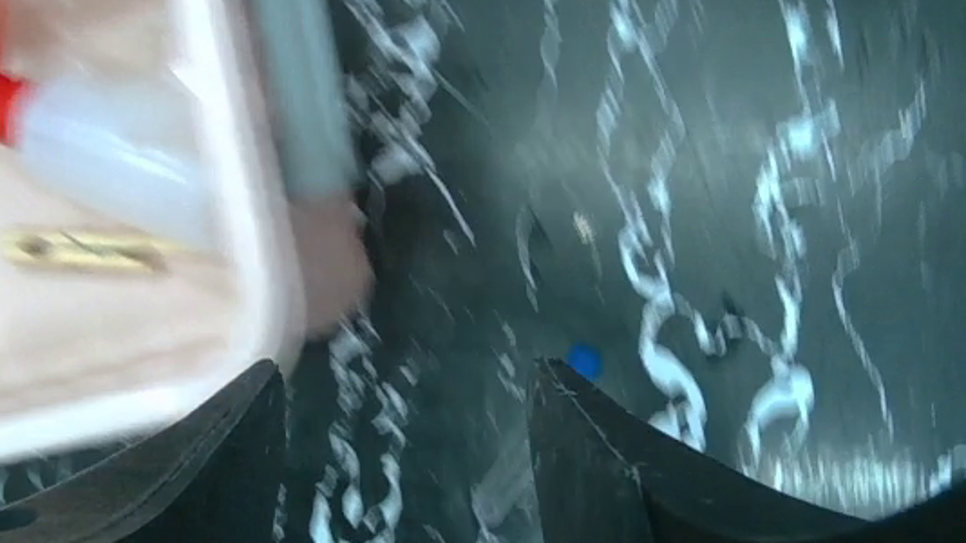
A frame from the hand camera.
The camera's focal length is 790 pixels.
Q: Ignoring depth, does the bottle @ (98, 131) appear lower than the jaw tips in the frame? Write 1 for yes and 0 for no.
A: 0.
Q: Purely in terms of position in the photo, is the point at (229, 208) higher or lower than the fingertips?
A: In the photo, the point at (229, 208) appears higher than the fingertips.
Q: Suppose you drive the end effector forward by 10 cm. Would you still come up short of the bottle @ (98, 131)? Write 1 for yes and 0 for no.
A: 1
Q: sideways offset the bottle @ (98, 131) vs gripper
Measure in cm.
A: Around 12.4 cm to the left.
